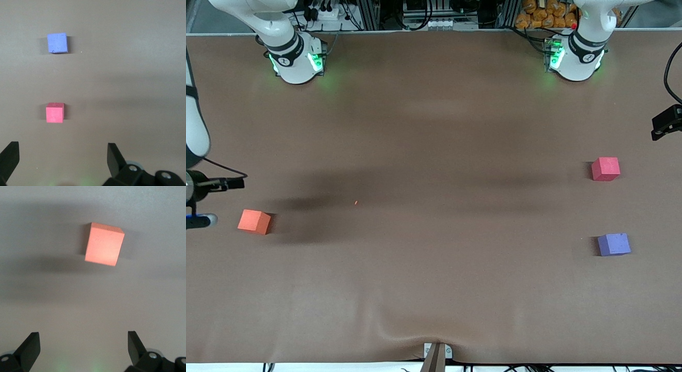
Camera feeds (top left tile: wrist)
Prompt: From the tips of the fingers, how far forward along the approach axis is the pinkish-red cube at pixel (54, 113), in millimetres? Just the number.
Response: 378

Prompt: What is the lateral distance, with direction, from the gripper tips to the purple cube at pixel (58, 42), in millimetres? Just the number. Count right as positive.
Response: -39

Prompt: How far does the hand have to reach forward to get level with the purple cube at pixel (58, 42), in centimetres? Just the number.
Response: 34.5

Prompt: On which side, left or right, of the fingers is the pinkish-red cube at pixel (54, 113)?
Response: left

